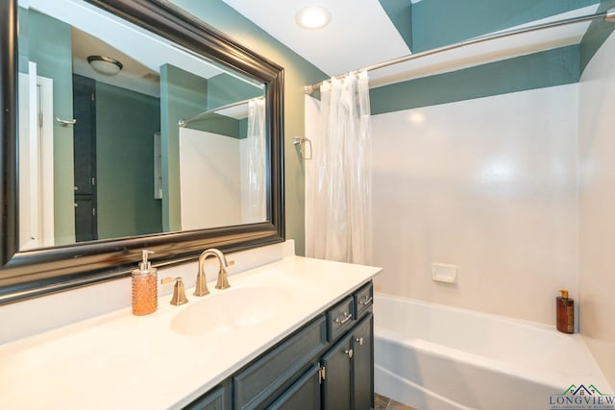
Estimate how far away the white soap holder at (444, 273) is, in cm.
223.0
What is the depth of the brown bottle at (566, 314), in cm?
178.6
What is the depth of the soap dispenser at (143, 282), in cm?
92.7
